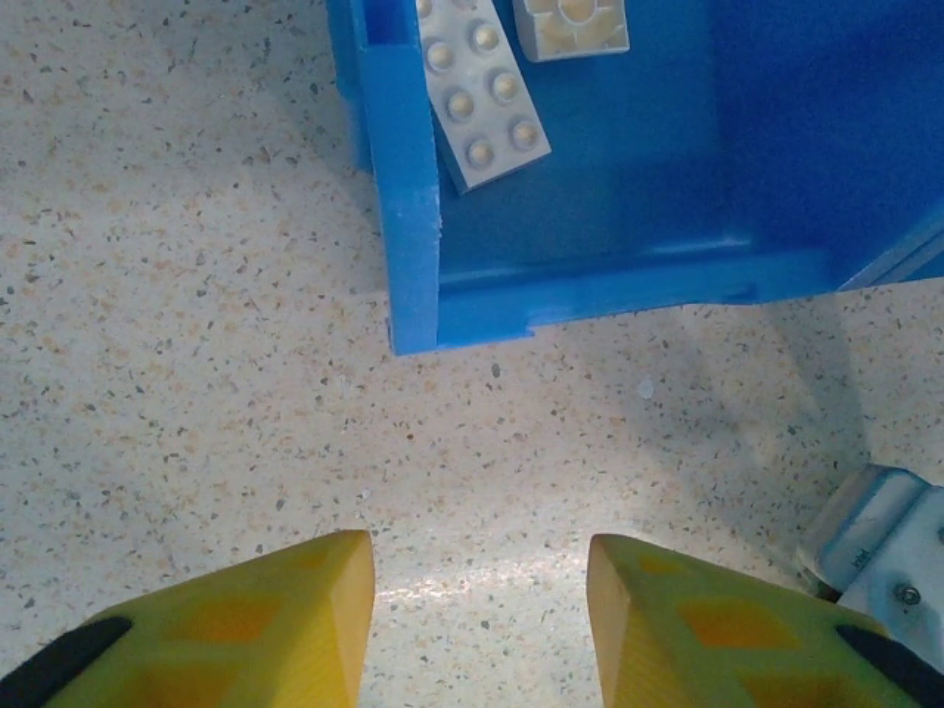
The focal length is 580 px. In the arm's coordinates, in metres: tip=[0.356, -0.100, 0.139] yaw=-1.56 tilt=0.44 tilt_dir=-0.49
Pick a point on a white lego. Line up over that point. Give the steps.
White lego: at (555, 28)
Spot straight below the gripper: (409, 413)
Error right in the image ≈ 0.047 m
Error up in the image ≈ 0.130 m
Image right, in the arm's axes = (cos(yaw), sin(yaw)) = (cos(-1.56), sin(-1.56)) = (0.011, -1.000)
Image up, in the arm's axes = (-sin(yaw), cos(yaw)) = (1.000, 0.011)
Move = error right * image right + error up * image up = 0.047 * (0.011, -1.000) + 0.130 * (1.000, 0.011) = (0.131, -0.046) m
New position = tip + move = (0.356, -0.100) + (0.131, -0.046) = (0.487, -0.146) m
Length of the move = sqrt(0.131^2 + (-0.046)^2) = 0.139 m
Already lined up (within 0.02 m)? 0.139 >= 0.02, so no
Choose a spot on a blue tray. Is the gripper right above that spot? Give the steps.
Blue tray: at (748, 158)
Spot straight below the gripper: (409, 413)
Error right in the image ≈ 0.123 m
Error up in the image ≈ 0.094 m
Image right, in the arm's axes = (cos(yaw), sin(yaw)) = (cos(-1.56), sin(-1.56)) = (0.011, -1.000)
Image up, in the arm's axes = (-sin(yaw), cos(yaw)) = (1.000, 0.011)
Move = error right * image right + error up * image up = 0.123 * (0.011, -1.000) + 0.094 * (1.000, 0.011) = (0.095, -0.122) m
New position = tip + move = (0.356, -0.100) + (0.095, -0.122) = (0.451, -0.222) m
Length of the move = sqrt(0.095^2 + (-0.122)^2) = 0.155 m
Lined up (within 0.02 m)? 0.155 >= 0.02, so no
